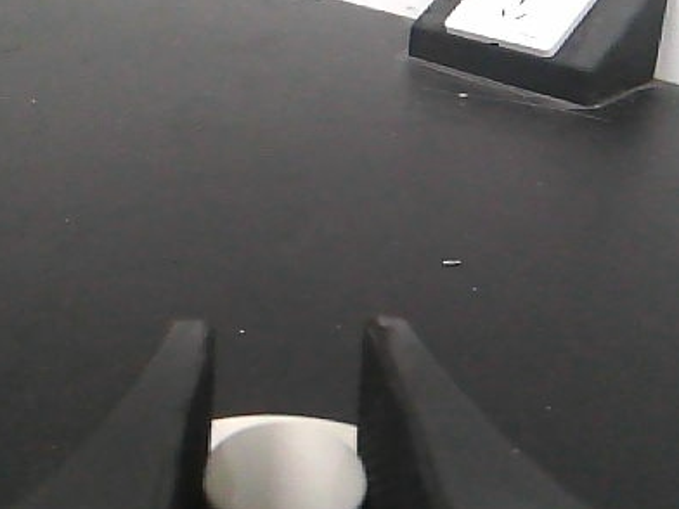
Looking at this photo, what's the depth of point <234, 231>? (in inches) Reply in plain English. Answer: About 15.3 inches.
Depth to point <671, 412>, please. (in inches) Reply in plain English. Answer: Roughly 11.6 inches from the viewpoint.
Compute the depth of point <165, 61> in camera coordinates. (in inches) Reply in plain English. Answer: Point <165, 61> sits about 23.8 inches away.
